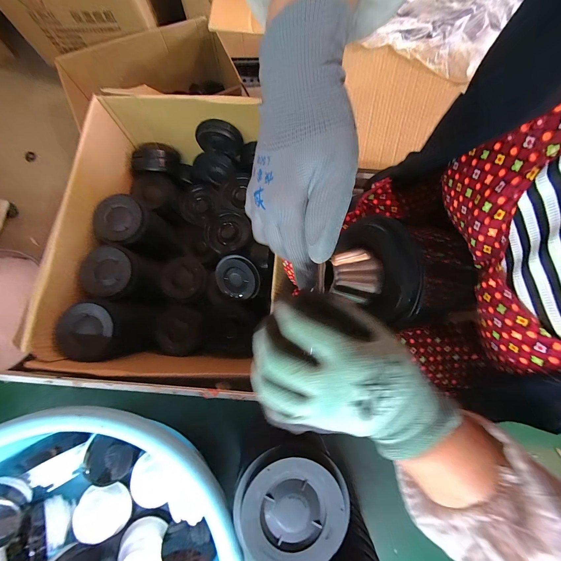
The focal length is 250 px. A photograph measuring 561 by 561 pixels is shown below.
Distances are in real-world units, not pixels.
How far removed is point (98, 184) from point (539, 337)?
0.832m

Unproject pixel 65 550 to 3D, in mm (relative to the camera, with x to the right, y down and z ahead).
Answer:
(-276, 347, 324)

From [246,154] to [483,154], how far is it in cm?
57.9

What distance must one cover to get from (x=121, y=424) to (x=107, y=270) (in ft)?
1.245

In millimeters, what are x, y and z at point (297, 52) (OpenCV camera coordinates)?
(11, -146, 161)

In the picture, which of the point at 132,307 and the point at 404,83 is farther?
the point at 132,307

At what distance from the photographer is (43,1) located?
0.974 metres

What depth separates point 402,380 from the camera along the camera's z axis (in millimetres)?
171

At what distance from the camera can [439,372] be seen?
1.034ft

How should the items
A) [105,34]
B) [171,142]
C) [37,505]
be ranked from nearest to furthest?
[37,505] → [171,142] → [105,34]

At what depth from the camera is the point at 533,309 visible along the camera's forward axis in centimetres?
19.0

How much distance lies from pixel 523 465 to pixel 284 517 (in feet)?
0.743

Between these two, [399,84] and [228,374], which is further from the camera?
[399,84]

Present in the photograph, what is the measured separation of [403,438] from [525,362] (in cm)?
12.4

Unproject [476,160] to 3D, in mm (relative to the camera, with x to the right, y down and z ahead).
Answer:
(174, -107, 225)

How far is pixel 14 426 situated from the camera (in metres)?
0.269

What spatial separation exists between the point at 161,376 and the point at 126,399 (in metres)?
0.059

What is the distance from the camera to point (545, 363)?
194 millimetres

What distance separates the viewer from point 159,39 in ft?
3.643

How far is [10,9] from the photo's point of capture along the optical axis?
3.252 feet

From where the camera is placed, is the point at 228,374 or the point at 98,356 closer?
the point at 228,374

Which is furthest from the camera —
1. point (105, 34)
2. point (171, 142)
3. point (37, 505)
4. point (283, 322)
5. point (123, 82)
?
point (123, 82)

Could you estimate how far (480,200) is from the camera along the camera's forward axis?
21.9 cm
